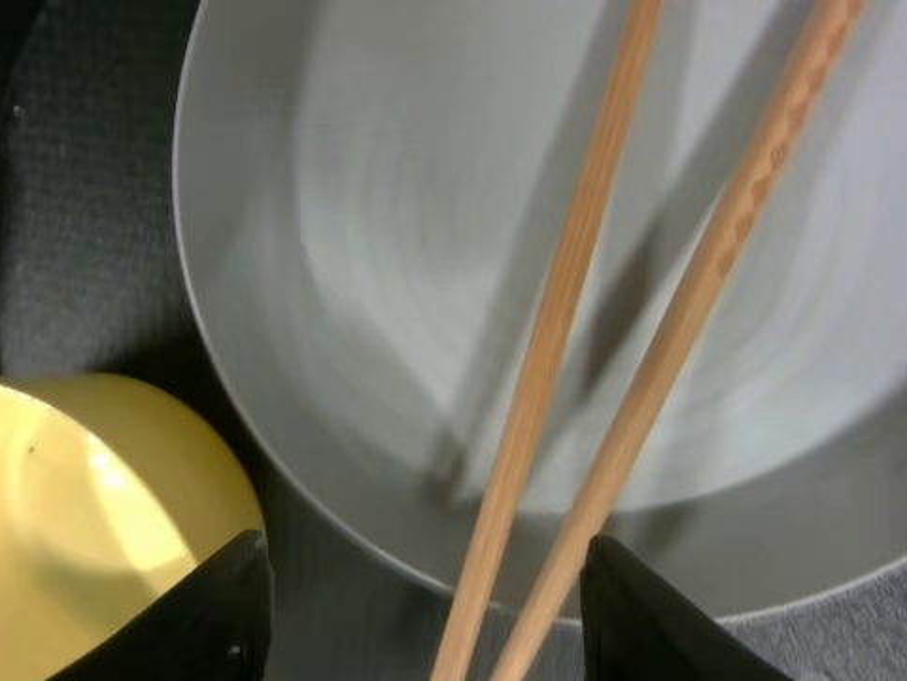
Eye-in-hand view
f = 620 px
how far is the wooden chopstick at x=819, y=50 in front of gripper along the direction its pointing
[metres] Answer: 0.062 m.
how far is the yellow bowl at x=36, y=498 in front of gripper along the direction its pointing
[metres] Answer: 0.087 m.
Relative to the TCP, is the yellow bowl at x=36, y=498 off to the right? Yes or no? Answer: No.
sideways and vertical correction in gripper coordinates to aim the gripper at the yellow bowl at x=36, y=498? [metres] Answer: Left by 0.125 m and down by 0.059 m.
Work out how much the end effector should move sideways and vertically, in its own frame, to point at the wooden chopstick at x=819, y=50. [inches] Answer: Right by 3.1 in and up by 2.9 in.
